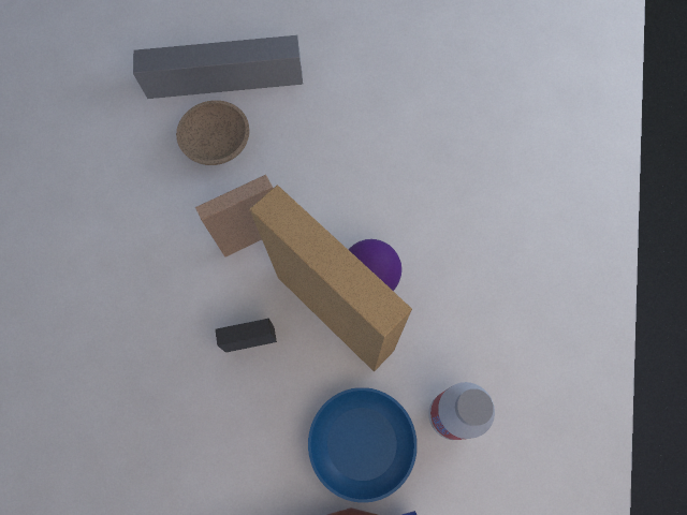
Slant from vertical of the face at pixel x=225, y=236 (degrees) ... 0°
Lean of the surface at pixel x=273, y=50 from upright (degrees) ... 90°
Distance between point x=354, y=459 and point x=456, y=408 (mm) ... 138 millimetres
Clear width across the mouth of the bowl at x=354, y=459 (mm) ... 100 millimetres
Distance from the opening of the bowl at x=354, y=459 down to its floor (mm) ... 20 millimetres
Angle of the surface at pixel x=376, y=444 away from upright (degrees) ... 90°
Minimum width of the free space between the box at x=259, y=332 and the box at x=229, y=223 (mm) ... 90 millimetres
